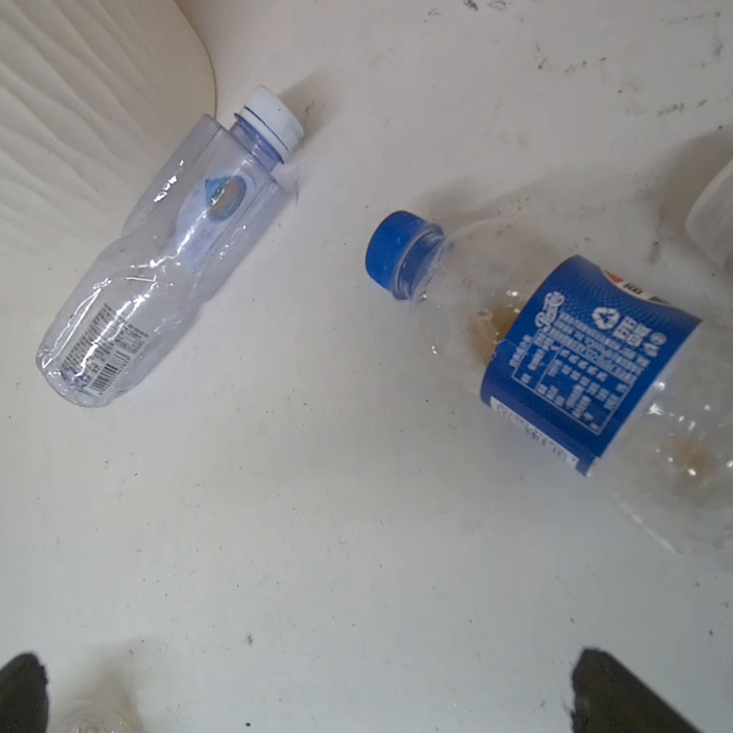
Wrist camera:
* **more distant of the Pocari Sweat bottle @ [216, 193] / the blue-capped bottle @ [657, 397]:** Pocari Sweat bottle
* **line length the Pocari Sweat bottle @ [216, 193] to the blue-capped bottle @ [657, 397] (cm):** 20
